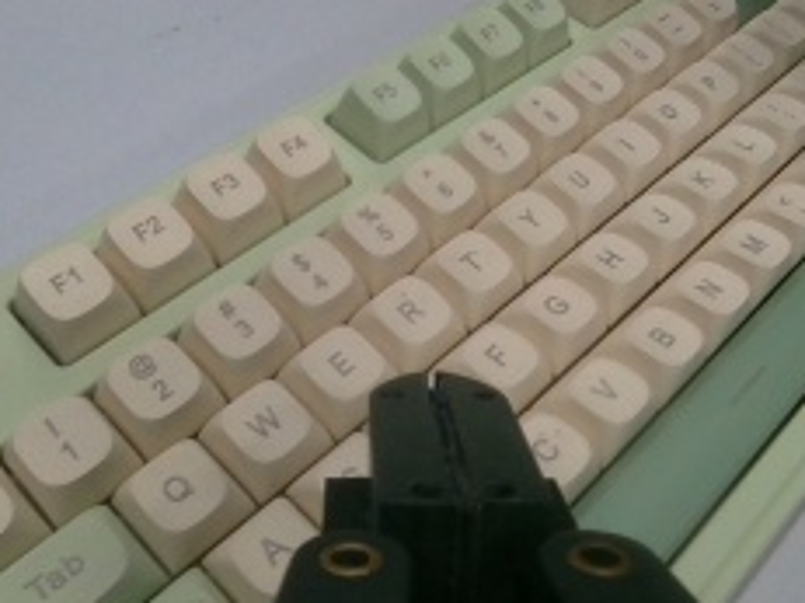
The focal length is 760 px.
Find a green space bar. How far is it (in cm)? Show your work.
Position in the image: (653, 500)
Opposite edges: (712, 362), (778, 423)
Size in pixels = sqrt((778 - 712)^2 + (423 - 362)^2) = 90 px
True size: about 1.7 cm
Depth = focal length * true size / size in pixels = 760 * 1.7 / 90 = 14.4 cm
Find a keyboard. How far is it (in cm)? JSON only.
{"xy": [632, 207], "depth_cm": 17.2}
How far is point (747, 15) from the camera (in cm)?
21.8
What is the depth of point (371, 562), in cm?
7.1
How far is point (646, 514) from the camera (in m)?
0.132
